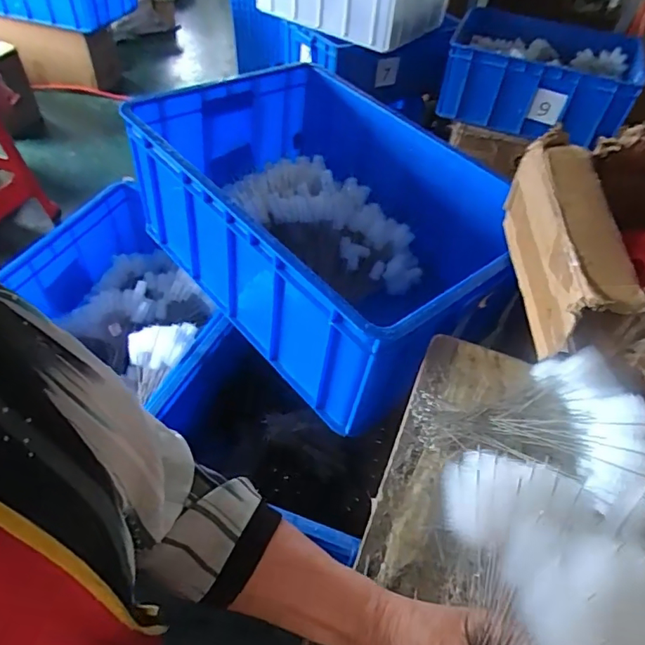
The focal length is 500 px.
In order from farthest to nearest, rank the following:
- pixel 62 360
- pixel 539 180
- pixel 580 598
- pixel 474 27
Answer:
pixel 474 27 > pixel 539 180 > pixel 62 360 > pixel 580 598

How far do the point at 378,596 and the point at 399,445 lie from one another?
0.570 ft

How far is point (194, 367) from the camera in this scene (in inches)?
31.40

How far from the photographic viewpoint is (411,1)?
166.1 cm

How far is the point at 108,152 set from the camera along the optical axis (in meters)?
2.013

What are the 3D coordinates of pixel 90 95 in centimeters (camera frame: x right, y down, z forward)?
(-106.3, -103.7, 228.1)

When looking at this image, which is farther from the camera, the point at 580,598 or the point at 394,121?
the point at 394,121

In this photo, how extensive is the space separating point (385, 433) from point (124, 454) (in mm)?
532

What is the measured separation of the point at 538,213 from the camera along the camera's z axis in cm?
53.3

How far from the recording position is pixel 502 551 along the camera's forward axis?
10.43 inches

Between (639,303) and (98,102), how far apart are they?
8.007 feet

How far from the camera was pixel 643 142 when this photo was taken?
53.2 centimetres

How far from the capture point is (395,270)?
0.896 m

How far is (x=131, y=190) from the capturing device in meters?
1.124

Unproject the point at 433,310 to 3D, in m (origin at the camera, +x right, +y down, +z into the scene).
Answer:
(0.130, -0.014, 0.581)

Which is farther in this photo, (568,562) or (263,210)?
(263,210)

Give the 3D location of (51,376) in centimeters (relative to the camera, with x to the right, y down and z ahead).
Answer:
(-13.7, 2.8, 25.3)

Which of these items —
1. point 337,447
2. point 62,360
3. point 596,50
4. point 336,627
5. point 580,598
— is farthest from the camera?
point 596,50

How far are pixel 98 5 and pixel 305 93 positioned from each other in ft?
5.258

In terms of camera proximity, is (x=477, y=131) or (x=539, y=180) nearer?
(x=539, y=180)

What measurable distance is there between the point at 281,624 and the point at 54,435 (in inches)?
8.77

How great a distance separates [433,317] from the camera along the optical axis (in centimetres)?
58.7

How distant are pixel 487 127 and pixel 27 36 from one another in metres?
2.043
